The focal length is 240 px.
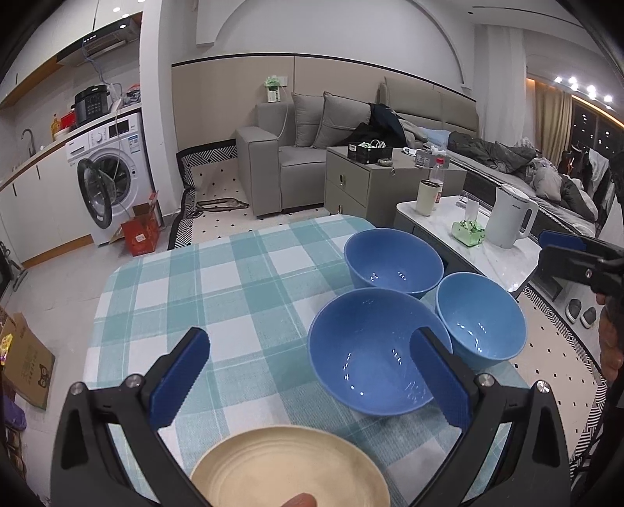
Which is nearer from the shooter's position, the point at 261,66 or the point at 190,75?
the point at 190,75

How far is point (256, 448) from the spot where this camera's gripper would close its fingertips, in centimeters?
20.0

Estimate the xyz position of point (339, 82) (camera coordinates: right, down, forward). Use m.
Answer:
(0.275, -1.645, 1.778)

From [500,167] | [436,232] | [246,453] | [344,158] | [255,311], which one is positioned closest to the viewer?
[246,453]

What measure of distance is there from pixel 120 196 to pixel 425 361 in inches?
70.17

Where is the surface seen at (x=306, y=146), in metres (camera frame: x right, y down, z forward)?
(-0.032, -0.904, 1.762)

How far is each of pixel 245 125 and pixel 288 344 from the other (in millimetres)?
1980

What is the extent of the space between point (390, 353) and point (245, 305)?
0.810 ft

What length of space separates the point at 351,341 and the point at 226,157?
2010 millimetres

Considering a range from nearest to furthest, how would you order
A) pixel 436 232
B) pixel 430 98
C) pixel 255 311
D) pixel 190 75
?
pixel 255 311 → pixel 436 232 → pixel 190 75 → pixel 430 98

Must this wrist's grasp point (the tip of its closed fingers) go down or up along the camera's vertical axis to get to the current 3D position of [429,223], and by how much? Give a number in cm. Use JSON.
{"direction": "up", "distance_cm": 17.0}

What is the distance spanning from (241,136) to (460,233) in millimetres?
1412

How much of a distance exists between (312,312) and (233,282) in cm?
16.1

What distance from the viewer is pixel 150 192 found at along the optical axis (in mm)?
1301

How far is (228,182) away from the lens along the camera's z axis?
2.011 m

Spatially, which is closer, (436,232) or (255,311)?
(255,311)

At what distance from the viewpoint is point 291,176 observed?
4.660ft

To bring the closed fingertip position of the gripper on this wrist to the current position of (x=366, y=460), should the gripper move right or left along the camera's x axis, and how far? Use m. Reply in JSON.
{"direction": "right", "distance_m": 0.056}

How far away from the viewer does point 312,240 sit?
0.551 metres

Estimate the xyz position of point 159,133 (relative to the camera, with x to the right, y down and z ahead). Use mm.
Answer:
(-949, -792, 1128)

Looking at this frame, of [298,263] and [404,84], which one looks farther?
[404,84]

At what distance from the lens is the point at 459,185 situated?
1144 mm

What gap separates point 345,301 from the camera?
299 mm

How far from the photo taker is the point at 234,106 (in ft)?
5.329

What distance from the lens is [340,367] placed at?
280 mm

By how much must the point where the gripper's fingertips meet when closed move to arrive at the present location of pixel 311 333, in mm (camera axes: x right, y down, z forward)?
(2, 46, 124)

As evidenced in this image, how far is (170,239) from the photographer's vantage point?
1.346 meters
